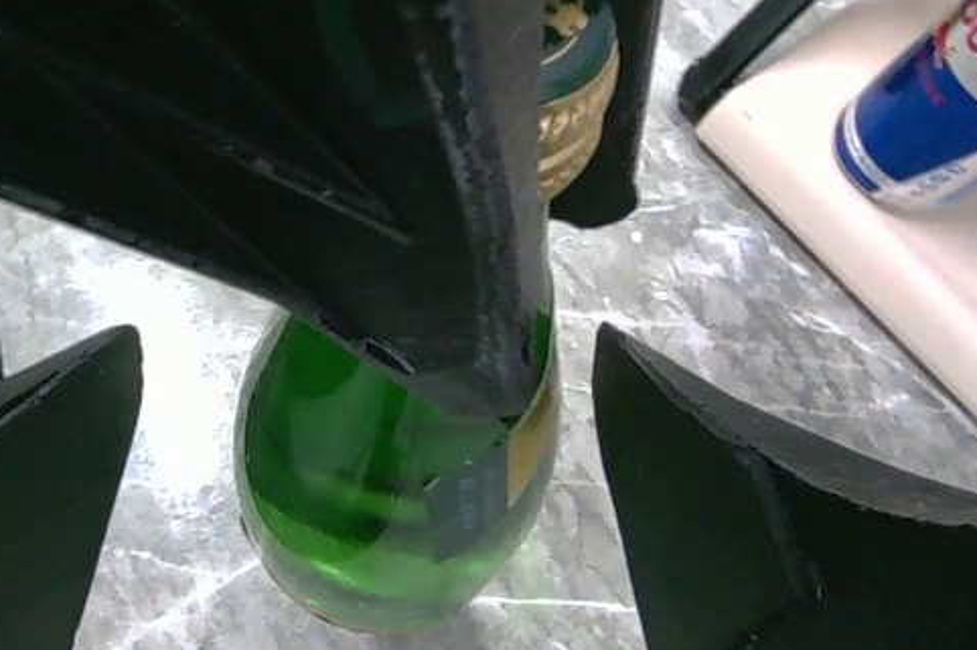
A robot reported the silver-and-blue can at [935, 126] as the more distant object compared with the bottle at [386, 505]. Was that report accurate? Yes.
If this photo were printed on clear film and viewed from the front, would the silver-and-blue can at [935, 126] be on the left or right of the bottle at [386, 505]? Right.
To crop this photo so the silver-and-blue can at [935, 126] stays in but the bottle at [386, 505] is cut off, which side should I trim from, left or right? Left.
